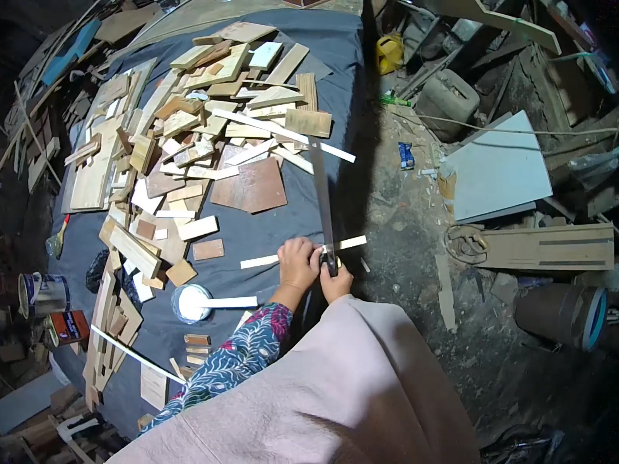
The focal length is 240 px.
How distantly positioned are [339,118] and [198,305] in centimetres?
55.9

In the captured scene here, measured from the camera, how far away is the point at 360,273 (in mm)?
1234

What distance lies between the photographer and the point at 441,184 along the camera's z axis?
1.18 m

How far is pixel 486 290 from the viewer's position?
3.767 feet

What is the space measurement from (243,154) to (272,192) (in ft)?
0.40

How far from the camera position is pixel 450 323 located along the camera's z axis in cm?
116.6

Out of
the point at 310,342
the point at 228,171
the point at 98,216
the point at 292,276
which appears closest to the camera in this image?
the point at 310,342

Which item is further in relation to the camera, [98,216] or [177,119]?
[98,216]

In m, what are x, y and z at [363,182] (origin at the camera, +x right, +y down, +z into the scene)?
(0.300, -0.275, 1.275)

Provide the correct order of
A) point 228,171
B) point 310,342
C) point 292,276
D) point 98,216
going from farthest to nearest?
1. point 98,216
2. point 228,171
3. point 292,276
4. point 310,342

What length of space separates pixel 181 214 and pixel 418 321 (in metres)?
1.29

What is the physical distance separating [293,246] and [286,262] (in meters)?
0.04

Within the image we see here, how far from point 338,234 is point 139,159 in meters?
0.97

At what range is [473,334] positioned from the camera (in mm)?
1127

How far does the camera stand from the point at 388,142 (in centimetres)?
128.9

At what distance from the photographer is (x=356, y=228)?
1223mm

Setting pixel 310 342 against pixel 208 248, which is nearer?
pixel 310 342

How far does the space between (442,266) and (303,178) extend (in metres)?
1.07

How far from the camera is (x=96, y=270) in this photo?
519 millimetres

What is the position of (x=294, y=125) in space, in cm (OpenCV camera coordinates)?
(-3.3, -25.3, 52.4)

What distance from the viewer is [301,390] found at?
0.825 ft

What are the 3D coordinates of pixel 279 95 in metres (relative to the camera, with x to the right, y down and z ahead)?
(-0.068, -0.341, 0.518)

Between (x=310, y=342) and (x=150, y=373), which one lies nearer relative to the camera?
(x=310, y=342)
